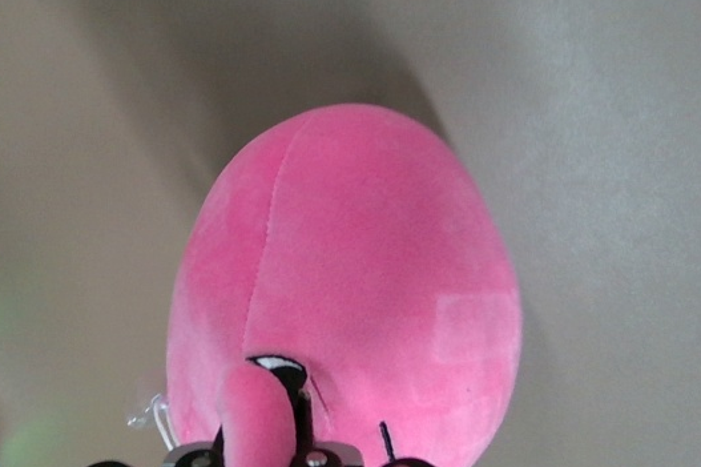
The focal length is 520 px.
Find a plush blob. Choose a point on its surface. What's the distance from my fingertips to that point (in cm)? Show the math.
Where the fingertips would meet: at (271, 419), depth ≈ 16.4 cm
Plush blob: at (345, 256), depth ≈ 17.6 cm
Ahead = object depth - fingertip depth = 17.6 - 16.4 = 1.2 cm
Right of the fingertips ≈ 2.4 cm
Down from the fingertips ≈ -5.2 cm
Total distance = sqrt(ahead^2 + right^2 + down^2) = sqrt(1.2^2 + 2.4^2 + (-5.2)^2) = 5.9 cm
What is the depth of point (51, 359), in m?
0.491
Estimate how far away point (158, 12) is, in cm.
35.5
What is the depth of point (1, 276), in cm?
47.9
